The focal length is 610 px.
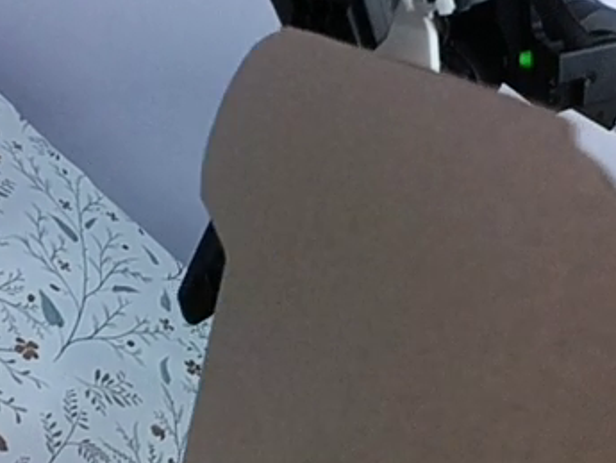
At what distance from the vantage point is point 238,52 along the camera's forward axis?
1.991 ft

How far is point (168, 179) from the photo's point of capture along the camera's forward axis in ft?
2.112

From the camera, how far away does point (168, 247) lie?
66.4cm

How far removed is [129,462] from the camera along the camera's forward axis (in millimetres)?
346

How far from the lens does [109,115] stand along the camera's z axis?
62.4cm

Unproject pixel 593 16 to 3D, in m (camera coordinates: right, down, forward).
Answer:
(0.137, -0.103, 0.258)

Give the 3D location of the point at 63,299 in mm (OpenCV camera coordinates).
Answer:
(-178, 50, 417)

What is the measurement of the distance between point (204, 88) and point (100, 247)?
0.207 metres

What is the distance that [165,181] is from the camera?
0.645 m

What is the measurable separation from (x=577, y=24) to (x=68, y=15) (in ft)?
1.743

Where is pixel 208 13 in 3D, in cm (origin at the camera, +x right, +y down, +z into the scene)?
(-10.4, -22.4, 59.5)

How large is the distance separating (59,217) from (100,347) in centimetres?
14.0

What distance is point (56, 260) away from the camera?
44.4 cm

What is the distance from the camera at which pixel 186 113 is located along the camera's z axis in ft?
2.051

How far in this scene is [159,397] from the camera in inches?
16.63
